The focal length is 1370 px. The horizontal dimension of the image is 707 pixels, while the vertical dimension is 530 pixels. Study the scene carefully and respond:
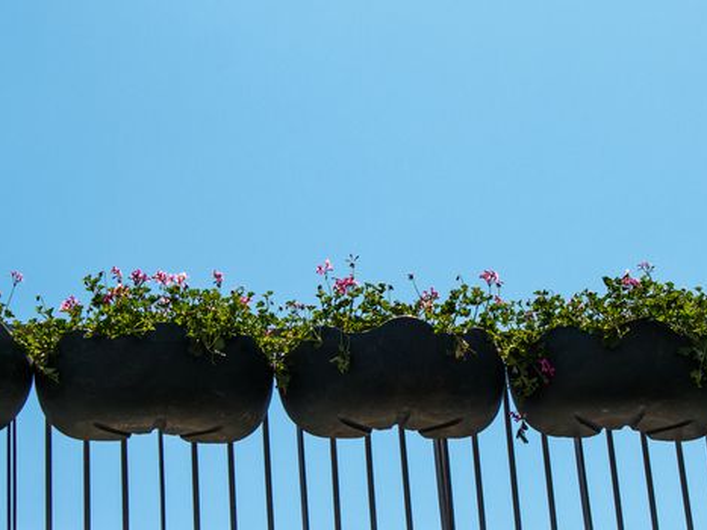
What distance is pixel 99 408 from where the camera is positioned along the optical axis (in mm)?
3082

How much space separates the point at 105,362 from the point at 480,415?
893 mm

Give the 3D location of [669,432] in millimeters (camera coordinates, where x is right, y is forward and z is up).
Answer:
(785, 3364, -415)

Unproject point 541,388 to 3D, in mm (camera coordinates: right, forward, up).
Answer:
(456, 3308, -300)

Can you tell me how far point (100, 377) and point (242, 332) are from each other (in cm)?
35

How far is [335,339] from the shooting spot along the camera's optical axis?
3.23 m

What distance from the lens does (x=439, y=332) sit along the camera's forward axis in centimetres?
323

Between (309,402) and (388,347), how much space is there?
0.23 metres

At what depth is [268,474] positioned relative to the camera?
11.1 ft

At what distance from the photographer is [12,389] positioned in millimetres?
3092

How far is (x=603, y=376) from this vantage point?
127 inches

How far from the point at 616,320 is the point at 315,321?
28.4 inches

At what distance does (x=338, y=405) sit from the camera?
321 centimetres

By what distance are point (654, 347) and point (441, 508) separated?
2.15 ft

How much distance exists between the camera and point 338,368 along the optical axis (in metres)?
3.19

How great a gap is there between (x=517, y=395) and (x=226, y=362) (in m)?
0.72

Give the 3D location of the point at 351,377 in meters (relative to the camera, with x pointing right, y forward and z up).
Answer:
(0.00, 3.19, -0.26)

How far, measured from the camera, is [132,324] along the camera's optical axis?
3.11 m
